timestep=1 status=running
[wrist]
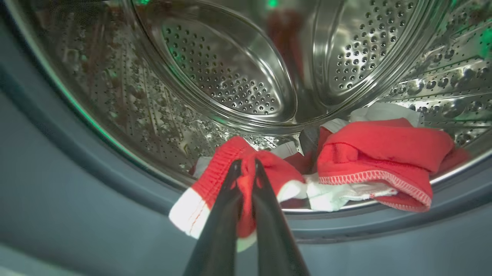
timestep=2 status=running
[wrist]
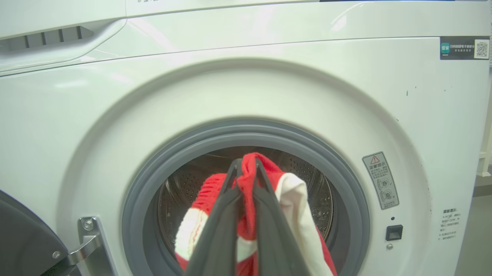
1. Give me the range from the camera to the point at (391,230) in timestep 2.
9.9 inches
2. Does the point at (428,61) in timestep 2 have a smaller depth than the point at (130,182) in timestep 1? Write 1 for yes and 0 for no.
0
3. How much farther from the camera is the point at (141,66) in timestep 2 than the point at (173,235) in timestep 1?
1.9 inches
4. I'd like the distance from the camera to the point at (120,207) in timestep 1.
5.3 inches
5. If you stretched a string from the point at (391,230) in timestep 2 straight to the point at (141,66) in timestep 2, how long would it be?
14.8 inches
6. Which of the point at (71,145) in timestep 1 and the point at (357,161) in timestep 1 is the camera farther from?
The point at (71,145) in timestep 1
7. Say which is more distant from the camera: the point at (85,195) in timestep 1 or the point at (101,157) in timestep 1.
The point at (101,157) in timestep 1
